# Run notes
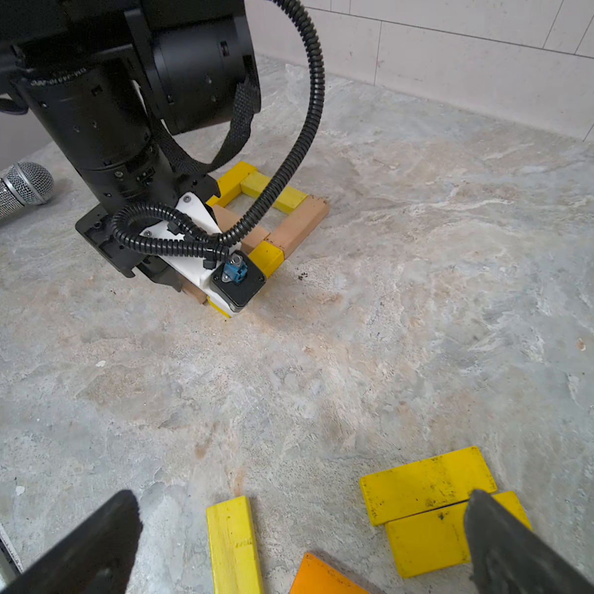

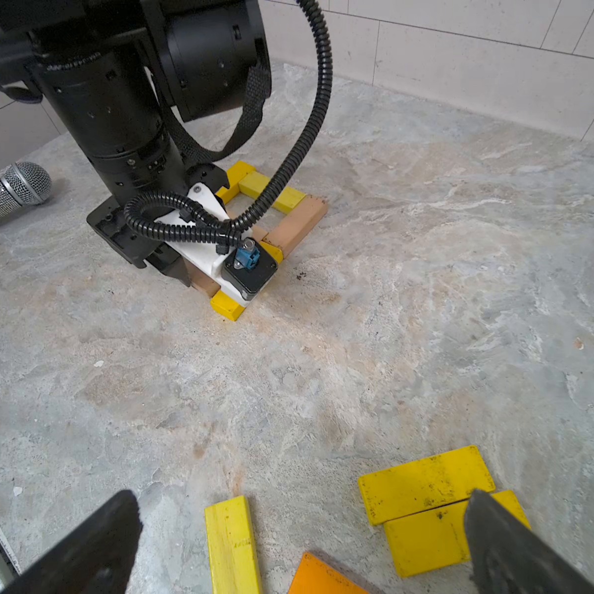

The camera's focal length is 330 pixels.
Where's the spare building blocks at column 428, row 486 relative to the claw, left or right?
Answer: right
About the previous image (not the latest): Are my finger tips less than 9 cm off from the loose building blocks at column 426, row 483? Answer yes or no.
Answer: no
